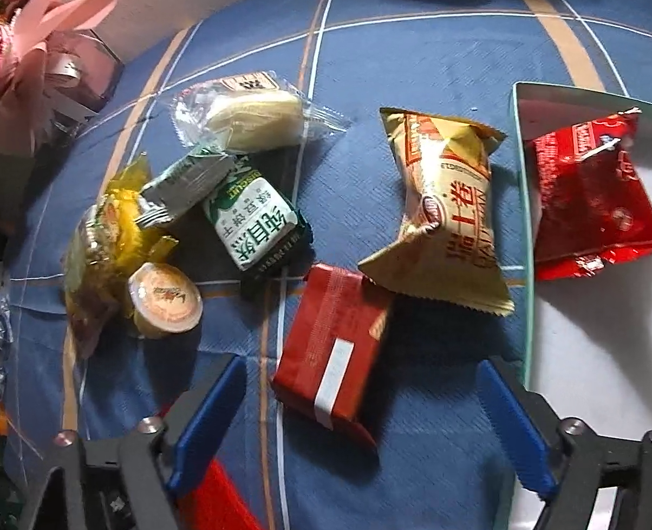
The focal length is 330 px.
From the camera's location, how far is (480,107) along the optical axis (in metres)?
0.176

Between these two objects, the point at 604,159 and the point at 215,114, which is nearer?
the point at 604,159

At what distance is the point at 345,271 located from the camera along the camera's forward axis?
0.148 m

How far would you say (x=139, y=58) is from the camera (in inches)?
15.70

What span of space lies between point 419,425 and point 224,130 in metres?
0.181

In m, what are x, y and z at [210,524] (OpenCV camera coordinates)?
(-0.077, 0.160, 0.152)

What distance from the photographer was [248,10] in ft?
1.045

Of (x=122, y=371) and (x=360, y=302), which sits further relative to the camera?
(x=122, y=371)

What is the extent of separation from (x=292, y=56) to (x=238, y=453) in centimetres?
29.8

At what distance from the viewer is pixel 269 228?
6.67 inches

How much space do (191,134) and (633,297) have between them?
0.247 m

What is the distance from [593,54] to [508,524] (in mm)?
319

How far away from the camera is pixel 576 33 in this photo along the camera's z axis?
0.165m

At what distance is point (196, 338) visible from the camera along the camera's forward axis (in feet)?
0.635

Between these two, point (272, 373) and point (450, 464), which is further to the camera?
point (272, 373)

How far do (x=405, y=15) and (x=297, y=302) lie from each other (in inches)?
10.07

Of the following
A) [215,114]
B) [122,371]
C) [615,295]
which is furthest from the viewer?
[122,371]

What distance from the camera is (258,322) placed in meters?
0.182

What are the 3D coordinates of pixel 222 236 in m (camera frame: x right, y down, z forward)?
(-0.057, -0.016, 0.178)

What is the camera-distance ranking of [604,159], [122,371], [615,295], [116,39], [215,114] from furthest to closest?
[116,39] → [122,371] → [215,114] → [615,295] → [604,159]

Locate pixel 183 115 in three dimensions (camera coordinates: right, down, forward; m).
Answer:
(-0.083, -0.085, 0.166)

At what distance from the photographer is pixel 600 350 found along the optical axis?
4.53 inches

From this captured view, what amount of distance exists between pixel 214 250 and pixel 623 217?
0.741 feet
